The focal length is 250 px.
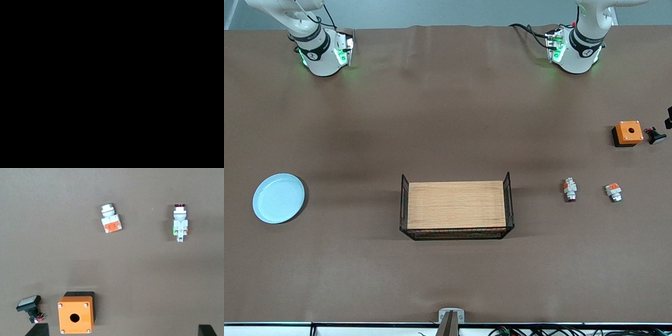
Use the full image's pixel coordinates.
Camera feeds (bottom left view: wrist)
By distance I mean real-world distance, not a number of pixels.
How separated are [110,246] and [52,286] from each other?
0.577 feet

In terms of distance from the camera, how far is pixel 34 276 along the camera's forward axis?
64.1 centimetres

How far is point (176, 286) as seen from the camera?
610mm

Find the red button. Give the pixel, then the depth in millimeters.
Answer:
(179, 223), 543 millimeters

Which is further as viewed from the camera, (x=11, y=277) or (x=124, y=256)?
(x=11, y=277)

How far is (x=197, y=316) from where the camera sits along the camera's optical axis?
0.622 m

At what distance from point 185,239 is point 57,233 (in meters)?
0.301

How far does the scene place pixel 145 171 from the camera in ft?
1.828

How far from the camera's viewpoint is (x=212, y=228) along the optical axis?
57.0cm

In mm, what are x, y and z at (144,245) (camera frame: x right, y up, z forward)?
(77, 16, 595)

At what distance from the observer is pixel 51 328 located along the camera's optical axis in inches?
26.36

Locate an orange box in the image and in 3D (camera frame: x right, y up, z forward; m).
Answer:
(75,313), at (-0.080, -0.138, 0.584)

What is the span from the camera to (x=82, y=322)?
58.7 centimetres

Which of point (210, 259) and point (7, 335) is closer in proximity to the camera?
point (210, 259)

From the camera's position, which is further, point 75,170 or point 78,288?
point 78,288

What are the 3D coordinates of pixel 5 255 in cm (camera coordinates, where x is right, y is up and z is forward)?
(-25.3, -0.8, 63.5)

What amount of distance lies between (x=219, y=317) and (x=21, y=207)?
0.551 metres

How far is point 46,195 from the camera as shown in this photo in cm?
59.2

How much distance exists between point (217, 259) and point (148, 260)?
16.8 cm

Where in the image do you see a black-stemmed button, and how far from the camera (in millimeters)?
(30,306), 628 millimeters
